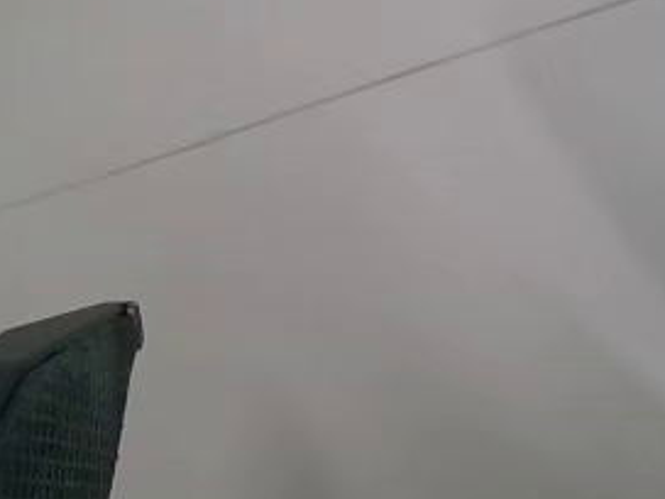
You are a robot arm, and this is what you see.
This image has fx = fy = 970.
Could you tell me how far apart pixel (321, 485) and pixel (519, 231) really are? No need to be exact. Don't use digits.
eight centimetres
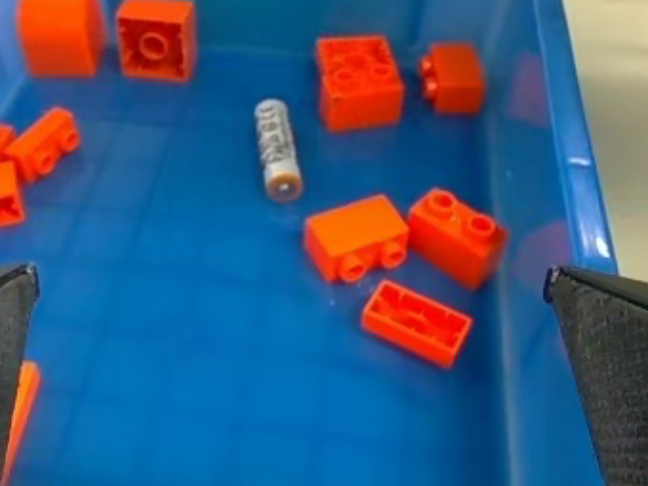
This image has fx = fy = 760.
Could you tell me how far apart pixel (69, 168) and pixel (71, 424) really are? No need to be exact. Don't use digits.
eleven centimetres
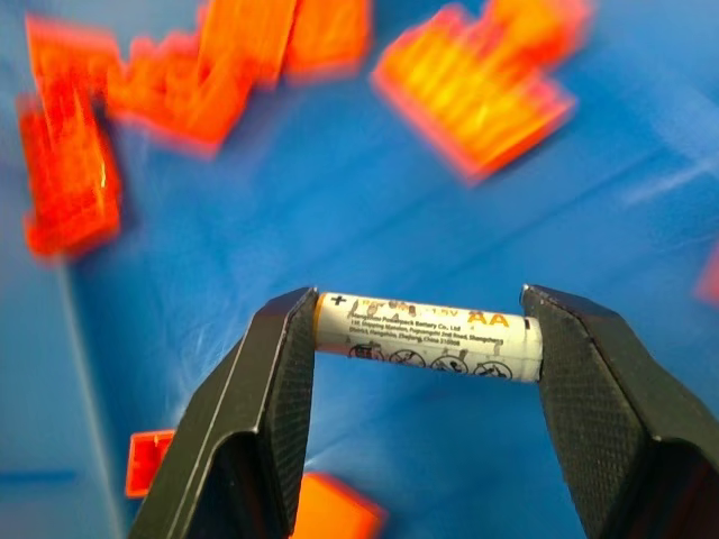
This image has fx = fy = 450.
Could you tell me how far apart pixel (163, 412) and pixel (610, 356) really are? No need to be exact. Don't use digits.
thirteen centimetres
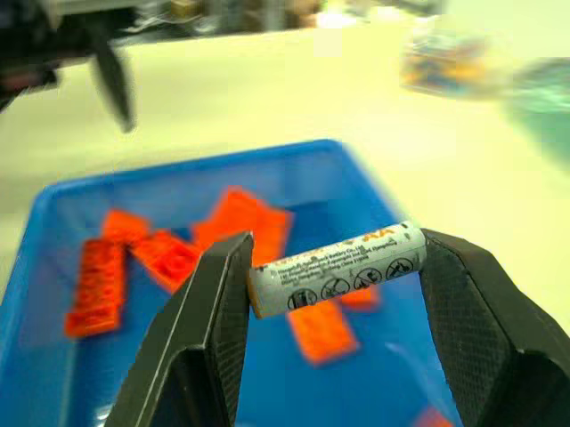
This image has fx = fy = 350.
Could you tell me how far apart pixel (99, 195) and pixel (140, 260) really are? No need to be exact. Don't use digits.
five centimetres
